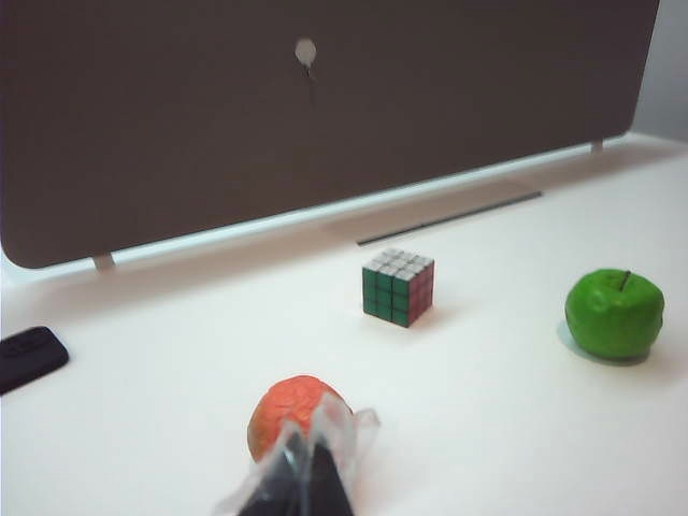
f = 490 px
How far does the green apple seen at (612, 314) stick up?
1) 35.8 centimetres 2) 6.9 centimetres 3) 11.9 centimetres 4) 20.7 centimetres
2)

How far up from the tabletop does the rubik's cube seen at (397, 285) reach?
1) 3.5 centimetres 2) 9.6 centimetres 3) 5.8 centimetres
3)

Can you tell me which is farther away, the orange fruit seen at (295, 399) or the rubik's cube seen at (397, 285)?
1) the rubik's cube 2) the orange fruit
1)

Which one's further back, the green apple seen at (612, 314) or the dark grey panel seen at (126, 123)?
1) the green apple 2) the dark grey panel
2)

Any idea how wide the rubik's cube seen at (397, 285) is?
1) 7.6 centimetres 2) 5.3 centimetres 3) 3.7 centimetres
1)

